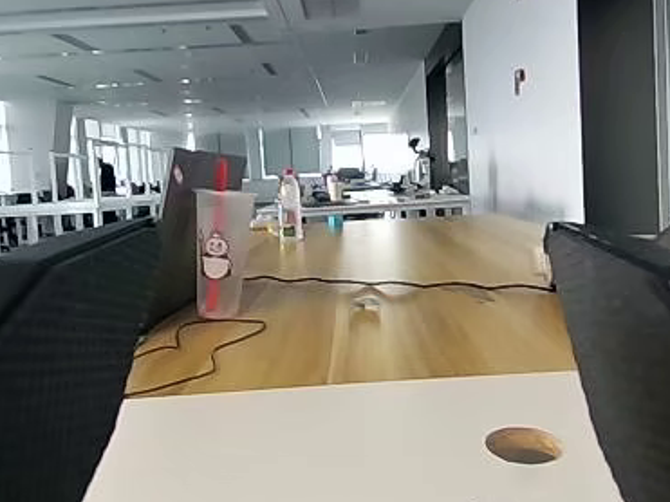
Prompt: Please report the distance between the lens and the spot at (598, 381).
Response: 0.081 m

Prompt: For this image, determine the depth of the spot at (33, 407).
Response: 0.066 m

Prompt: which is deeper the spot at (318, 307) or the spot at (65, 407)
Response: the spot at (318, 307)

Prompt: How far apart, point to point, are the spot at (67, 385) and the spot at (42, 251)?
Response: 0.017 m

